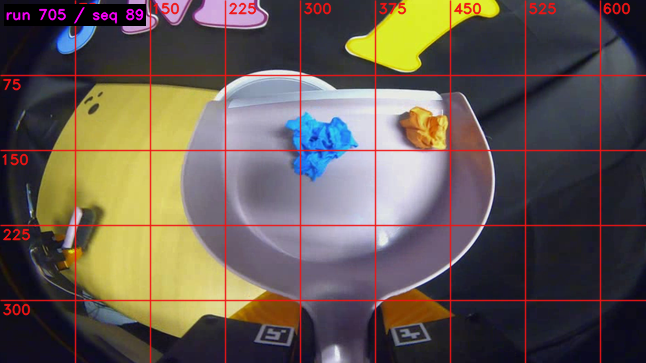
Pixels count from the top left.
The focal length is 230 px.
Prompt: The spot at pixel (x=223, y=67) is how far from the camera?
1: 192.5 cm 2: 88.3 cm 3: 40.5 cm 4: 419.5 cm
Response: 3: 40.5 cm

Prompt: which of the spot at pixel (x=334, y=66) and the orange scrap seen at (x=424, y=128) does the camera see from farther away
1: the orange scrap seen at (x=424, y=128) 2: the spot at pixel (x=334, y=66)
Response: 2: the spot at pixel (x=334, y=66)

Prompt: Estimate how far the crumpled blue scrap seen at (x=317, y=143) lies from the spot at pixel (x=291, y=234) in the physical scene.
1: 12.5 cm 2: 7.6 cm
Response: 2: 7.6 cm

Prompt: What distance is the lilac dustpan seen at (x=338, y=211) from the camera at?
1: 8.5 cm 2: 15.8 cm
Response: 2: 15.8 cm

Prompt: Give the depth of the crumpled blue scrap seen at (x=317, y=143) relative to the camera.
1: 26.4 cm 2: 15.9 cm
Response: 2: 15.9 cm

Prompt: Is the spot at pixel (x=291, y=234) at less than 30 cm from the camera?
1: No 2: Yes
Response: 2: Yes

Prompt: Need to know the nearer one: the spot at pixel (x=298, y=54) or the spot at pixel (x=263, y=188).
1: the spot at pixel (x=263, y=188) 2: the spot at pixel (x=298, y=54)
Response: 1: the spot at pixel (x=263, y=188)

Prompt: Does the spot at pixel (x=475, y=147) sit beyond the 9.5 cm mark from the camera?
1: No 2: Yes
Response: 2: Yes

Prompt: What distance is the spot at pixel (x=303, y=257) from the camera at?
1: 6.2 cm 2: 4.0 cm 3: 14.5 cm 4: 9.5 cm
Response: 3: 14.5 cm

